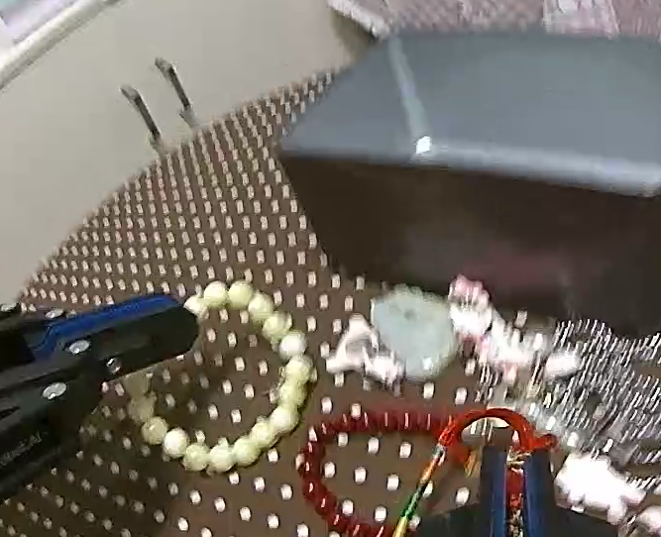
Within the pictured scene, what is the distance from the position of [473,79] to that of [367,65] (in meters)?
0.055

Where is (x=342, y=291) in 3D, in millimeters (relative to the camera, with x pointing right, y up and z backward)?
(5, -10, -258)

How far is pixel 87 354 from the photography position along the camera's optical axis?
17.0cm

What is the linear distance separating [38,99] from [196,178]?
0.499 m

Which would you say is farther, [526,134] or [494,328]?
[494,328]

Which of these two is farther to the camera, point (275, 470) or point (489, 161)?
point (275, 470)

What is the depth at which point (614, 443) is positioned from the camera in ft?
0.542

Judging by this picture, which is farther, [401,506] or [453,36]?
[453,36]

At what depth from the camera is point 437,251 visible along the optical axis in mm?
216

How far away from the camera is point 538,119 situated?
184mm

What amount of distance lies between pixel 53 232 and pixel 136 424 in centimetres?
62.5

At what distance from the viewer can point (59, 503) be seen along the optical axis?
0.772 ft

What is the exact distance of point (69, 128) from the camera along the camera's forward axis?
76.9 centimetres

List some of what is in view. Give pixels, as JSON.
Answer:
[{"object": "red cord bracelet", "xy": [502, 423]}, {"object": "dark red bead bracelet", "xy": [339, 473]}]

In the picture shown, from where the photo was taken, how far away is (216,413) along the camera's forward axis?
240mm

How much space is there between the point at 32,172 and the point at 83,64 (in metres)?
0.156

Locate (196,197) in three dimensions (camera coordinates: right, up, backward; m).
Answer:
(-0.081, 0.042, -0.357)

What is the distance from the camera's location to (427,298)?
0.229 meters
